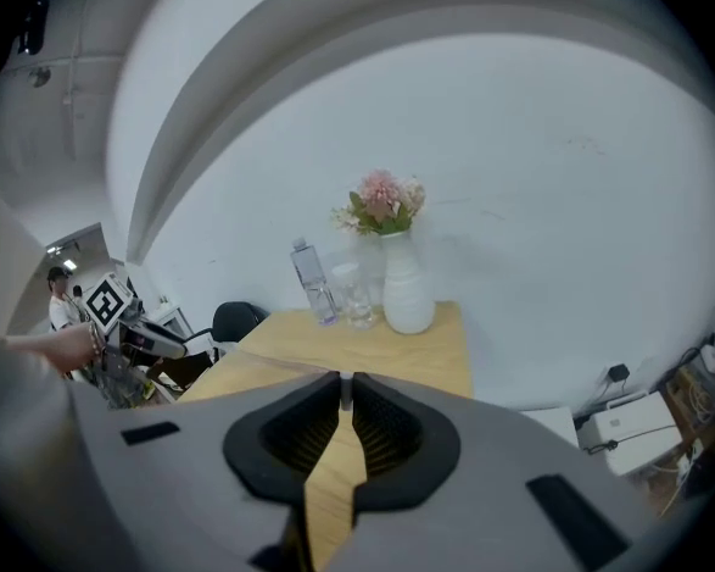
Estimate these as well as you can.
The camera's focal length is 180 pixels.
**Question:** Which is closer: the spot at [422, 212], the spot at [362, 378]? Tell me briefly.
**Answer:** The spot at [362, 378] is closer to the camera.

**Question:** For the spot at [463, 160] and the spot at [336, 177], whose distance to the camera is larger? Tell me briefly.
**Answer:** The spot at [336, 177], I'd say.

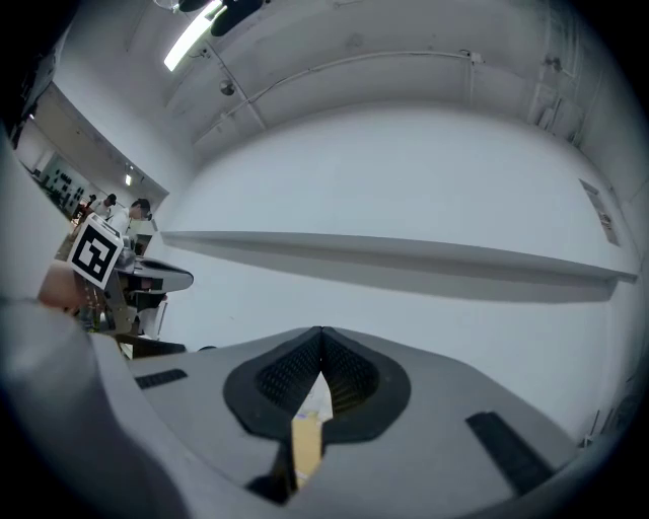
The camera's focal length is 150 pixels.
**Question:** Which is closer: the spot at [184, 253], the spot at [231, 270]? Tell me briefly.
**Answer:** The spot at [231, 270] is closer to the camera.

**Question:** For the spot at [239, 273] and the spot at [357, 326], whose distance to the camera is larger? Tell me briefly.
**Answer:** The spot at [239, 273], I'd say.

